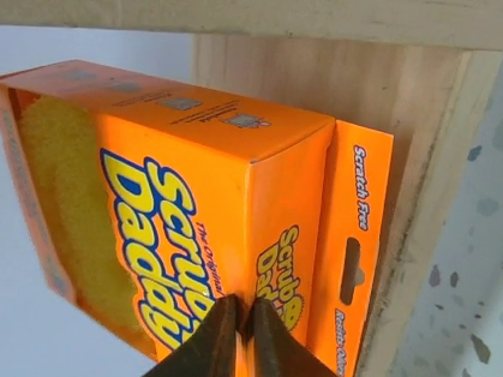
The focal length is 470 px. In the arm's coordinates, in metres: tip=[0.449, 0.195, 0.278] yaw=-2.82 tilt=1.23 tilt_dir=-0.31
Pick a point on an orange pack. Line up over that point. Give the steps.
Orange pack: at (172, 195)
Where the gripper would land: (326, 298)
Offset right in the picture ~ -0.003 m
Offset up in the picture ~ 0.038 m
Picture right, in the arm's axes = (cos(yaw), sin(yaw)) = (cos(-2.82), sin(-2.82)) = (-0.949, -0.316)
Picture up, in the arm's axes = (-sin(yaw), cos(yaw)) = (0.316, -0.949)
Move = offset right * picture right + offset up * picture up = -0.003 * (-0.949, -0.316) + 0.038 * (0.316, -0.949) = (0.015, -0.035) m
New position = tip + move = (0.449, 0.195) + (0.015, -0.035) = (0.464, 0.160) m
Distance to move = sqrt(0.015**2 + (-0.035)**2) = 0.038 m
Lined up to begin with (within 0.02 m)? 0.038 >= 0.02, so no
